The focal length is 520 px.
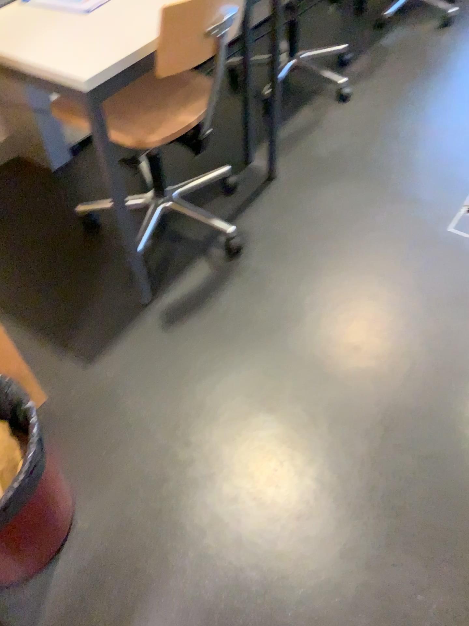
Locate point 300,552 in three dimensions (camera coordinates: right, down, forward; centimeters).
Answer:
(15, 55, 115)

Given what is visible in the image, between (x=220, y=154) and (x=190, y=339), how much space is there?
0.96m

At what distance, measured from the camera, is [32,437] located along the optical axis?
1082mm

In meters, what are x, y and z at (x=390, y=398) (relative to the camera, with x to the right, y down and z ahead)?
(0.42, 0.25, 1.39)

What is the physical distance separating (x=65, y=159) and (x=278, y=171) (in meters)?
0.87

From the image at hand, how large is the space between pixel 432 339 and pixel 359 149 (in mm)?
991

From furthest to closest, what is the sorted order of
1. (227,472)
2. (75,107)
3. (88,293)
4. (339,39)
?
(339,39), (75,107), (88,293), (227,472)

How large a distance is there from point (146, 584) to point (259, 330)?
0.74 metres

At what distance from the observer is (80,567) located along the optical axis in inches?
45.6

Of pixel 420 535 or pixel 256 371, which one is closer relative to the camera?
pixel 420 535

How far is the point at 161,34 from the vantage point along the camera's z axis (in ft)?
3.81

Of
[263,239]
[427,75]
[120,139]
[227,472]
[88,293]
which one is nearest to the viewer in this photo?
[227,472]

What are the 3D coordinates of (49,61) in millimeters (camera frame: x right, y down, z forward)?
(-417, -554, 1172)

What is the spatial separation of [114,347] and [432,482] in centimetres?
93

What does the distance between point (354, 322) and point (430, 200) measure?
669 mm

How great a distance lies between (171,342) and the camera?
1553mm

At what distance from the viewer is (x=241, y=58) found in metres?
1.79

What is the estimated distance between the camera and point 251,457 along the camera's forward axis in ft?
4.27

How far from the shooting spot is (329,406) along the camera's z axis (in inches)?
54.6

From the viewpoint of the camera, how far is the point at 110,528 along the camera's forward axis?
3.96ft

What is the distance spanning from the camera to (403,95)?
2.42 meters

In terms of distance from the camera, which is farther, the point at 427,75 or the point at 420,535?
the point at 427,75
